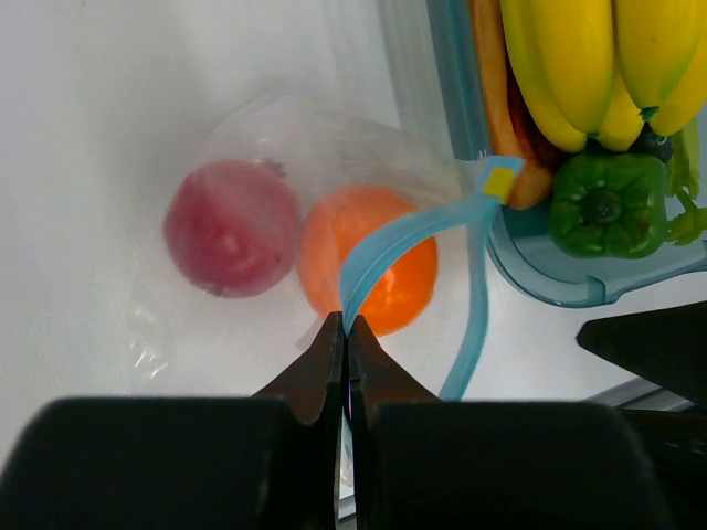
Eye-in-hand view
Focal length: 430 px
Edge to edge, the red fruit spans 7.7 cm.
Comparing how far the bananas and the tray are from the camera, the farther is the tray.
